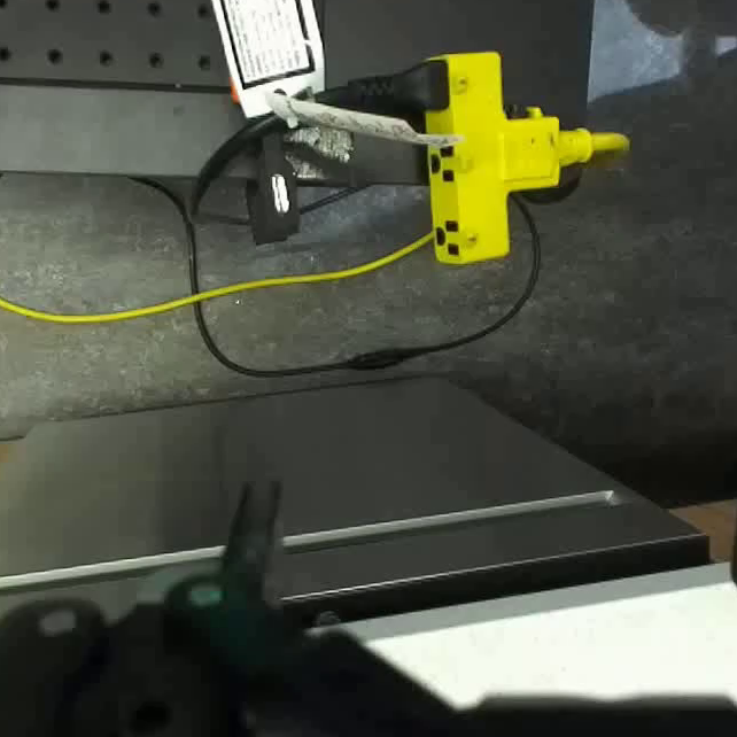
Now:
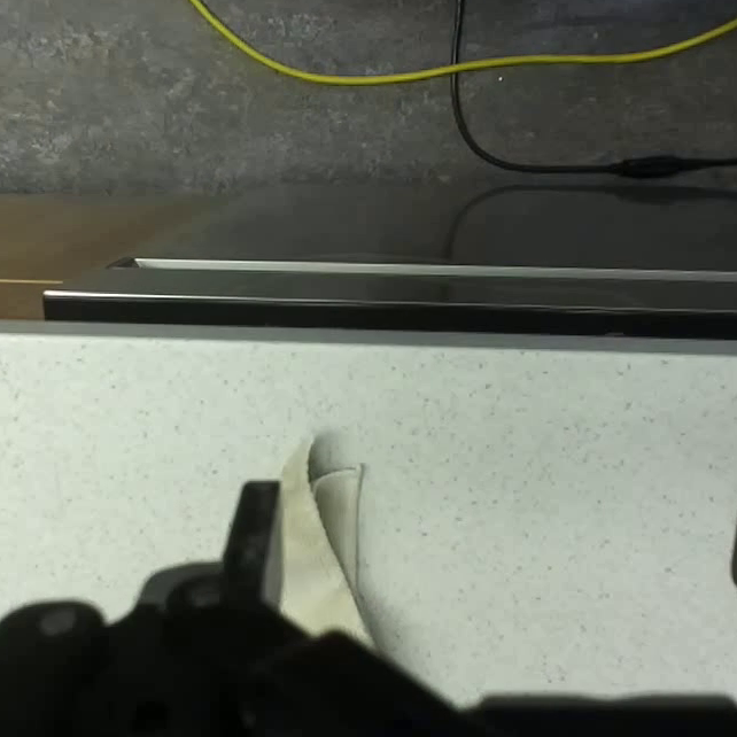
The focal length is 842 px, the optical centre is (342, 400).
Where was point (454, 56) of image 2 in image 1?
[193, 288]
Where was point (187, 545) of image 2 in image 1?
out of view
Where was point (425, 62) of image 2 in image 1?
[168, 295]
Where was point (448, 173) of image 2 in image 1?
[206, 387]
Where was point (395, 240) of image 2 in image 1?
[151, 515]
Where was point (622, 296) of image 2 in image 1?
[332, 572]
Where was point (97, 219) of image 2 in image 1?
out of view
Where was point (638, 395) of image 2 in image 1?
hidden
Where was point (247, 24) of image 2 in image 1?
out of view
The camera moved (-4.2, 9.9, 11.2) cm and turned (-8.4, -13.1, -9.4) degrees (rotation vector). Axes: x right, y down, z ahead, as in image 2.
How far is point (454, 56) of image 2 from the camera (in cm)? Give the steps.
Match in image 1: (193, 288)
Lens distortion: small
Without the rotation = (193, 288) rotated by (8.4, 13.1, 9.4) degrees = (416, 153)
Shift in y = 153 - 56 = 97 px
Pixels from centre = 153 - 400 = -247 px
Depth = (focal length * move down - pixels from centre * move ahead) / shift = (842 * 9.9 - (-247) * 11.2) / 97 = (8335.8 - (-2766.4)) / 97 = 11102.2 / 97 = 114.5 cm
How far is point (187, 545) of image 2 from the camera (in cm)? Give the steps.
Match in image 1: out of view, so can't triangulate
Estimated depth ~ 44.8 cm
